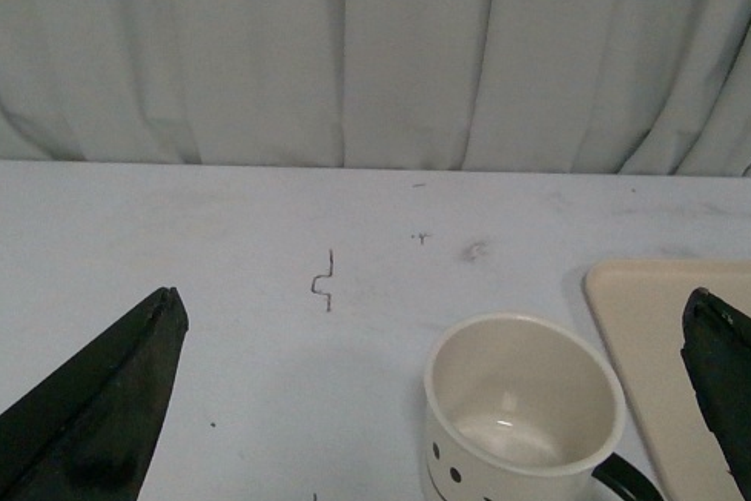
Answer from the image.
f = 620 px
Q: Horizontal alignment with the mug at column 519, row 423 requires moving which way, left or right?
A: Right
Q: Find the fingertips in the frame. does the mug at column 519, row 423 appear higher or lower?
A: Lower
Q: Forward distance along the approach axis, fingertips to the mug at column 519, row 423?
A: 17.0 cm
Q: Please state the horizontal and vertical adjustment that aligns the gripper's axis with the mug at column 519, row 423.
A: Right by 8.7 cm, down by 25.9 cm
